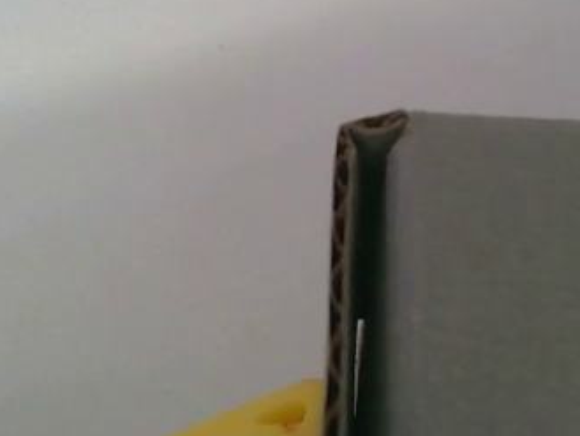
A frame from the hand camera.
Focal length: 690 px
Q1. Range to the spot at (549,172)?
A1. 0.076 meters

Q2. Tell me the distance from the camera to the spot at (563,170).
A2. 0.076 meters

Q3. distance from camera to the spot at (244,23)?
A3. 0.198 meters

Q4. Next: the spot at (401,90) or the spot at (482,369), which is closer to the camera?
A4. the spot at (482,369)

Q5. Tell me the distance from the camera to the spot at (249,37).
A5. 0.195 meters

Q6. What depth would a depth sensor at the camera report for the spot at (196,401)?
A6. 0.139 meters

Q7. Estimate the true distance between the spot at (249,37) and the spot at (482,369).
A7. 0.147 meters

